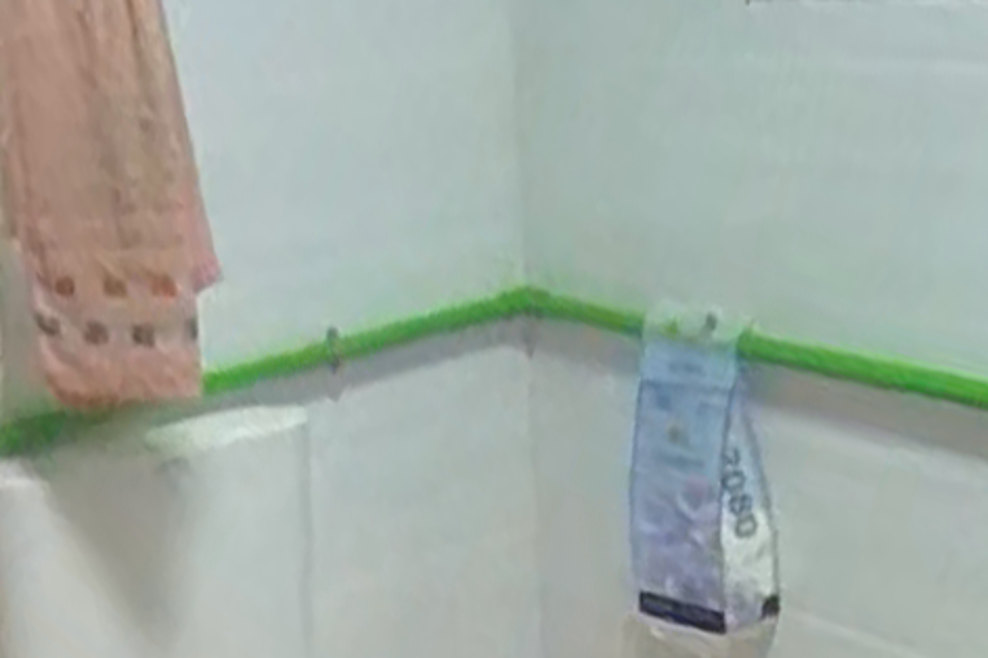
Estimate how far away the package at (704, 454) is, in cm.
184.0
